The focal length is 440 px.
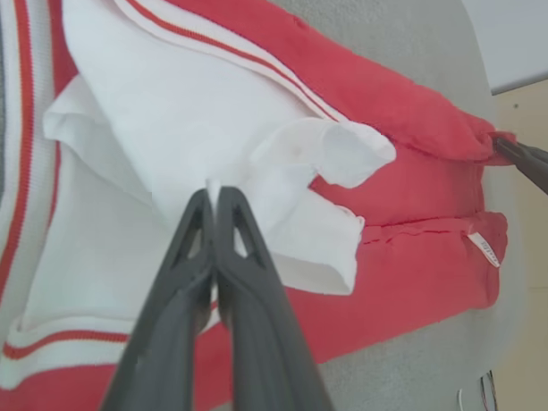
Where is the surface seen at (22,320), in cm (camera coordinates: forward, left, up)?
(12.3, 7.6, -3.5)

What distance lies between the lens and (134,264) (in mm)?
151

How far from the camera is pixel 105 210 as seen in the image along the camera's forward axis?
14.4 cm

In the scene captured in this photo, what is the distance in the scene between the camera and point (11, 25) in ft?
0.423

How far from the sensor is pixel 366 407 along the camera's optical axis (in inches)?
11.41

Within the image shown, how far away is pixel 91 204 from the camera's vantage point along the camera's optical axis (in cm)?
14.1

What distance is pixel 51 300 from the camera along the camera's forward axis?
13.0cm

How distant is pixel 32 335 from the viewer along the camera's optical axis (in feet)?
0.405

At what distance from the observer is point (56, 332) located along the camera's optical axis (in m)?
0.128

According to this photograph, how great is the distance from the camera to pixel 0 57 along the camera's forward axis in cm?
13.3
